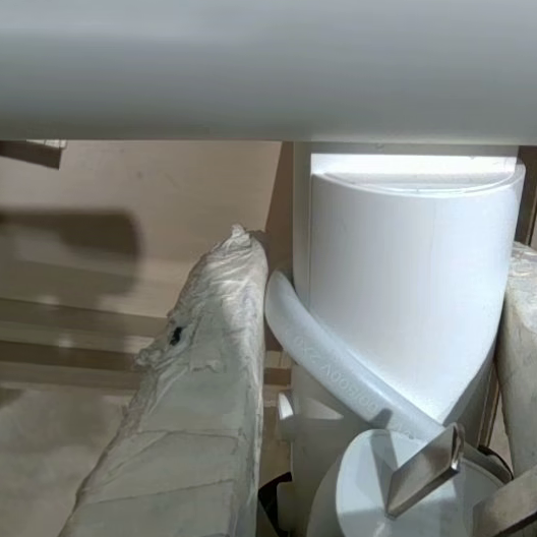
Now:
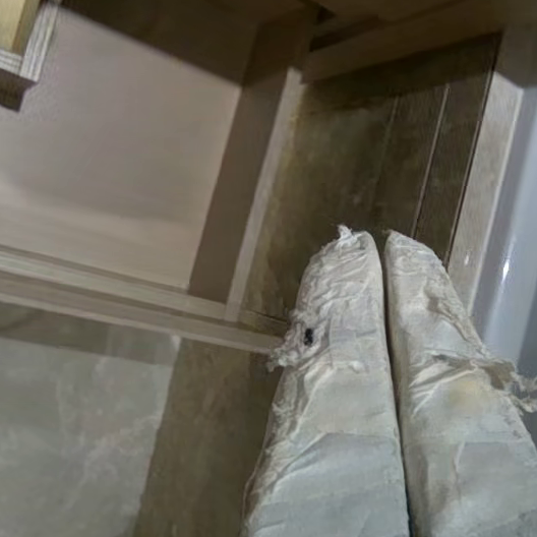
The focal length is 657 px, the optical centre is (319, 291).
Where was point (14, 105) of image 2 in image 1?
[54, 162]
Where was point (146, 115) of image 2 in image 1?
[191, 154]
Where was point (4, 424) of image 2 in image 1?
[85, 456]
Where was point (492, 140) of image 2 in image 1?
out of view
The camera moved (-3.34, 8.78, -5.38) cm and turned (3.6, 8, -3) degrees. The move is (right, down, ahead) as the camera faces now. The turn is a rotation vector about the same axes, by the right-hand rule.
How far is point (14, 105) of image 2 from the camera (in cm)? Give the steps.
In image 1: (54, 162)
Lens distortion: small
Without the rotation = (54, 162) rotated by (-3.6, -8, 3) degrees = (-49, 180)
Disparity in y = 180 − 105 = 75 px
Pixels from centre = 180 − 291 = -111 px
Depth = (focal length × move down − pixels from centre × move ahead) ÷ disparity = (657 × 8.78 − (-111) × (-5.38)) ÷ 75 = (5768.46 − 597.18) ÷ 75 = 5171.28 ÷ 75 = 69.0 cm
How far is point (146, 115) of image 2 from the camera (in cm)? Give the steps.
In image 1: (191, 154)
Lens distortion: small
Without the rotation = (191, 154) rotated by (-3.6, -8, 3) degrees = (101, 183)
Disparity in y = 183 − 115 = 68 px
Pixels from centre = 183 − 291 = -108 px
Depth = (focal length × move down − pixels from centre × move ahead) ÷ disparity = (657 × 8.78 − (-108) × (-5.38)) ÷ 68 = (5768.46 − 581.04) ÷ 68 = 5187.42 ÷ 68 = 76.3 cm
